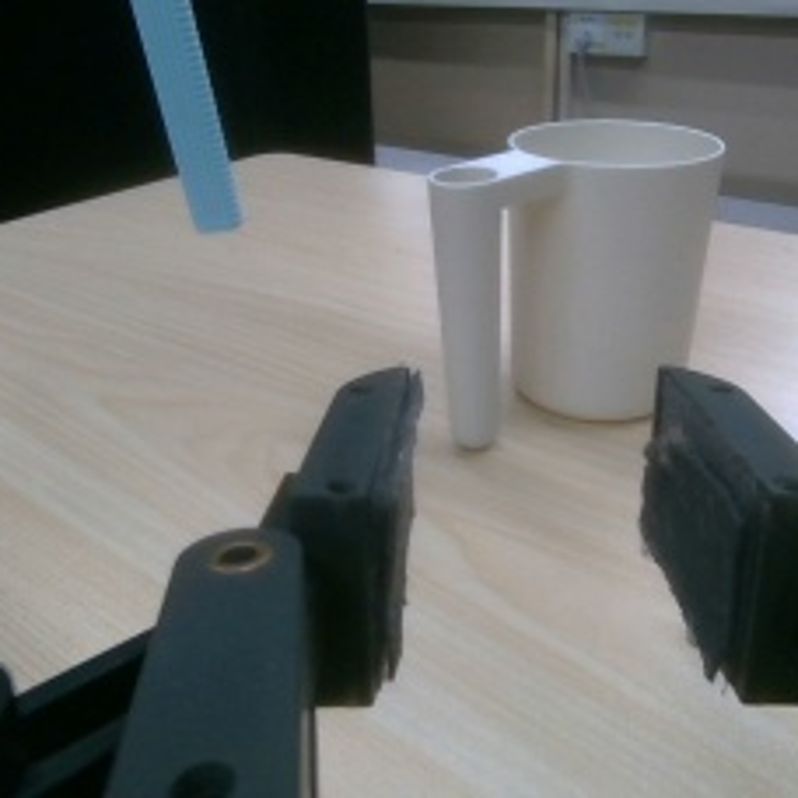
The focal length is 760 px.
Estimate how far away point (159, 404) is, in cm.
31.0
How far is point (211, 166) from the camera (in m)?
0.185
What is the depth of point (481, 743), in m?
0.175
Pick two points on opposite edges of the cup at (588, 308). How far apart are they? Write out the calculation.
Real size ≈ 11.6 cm
Edge pixels: (571, 124), (598, 417)
Size in pixels = sqrt((598 - 571)^2 + (417 - 124)^2) = 294 px
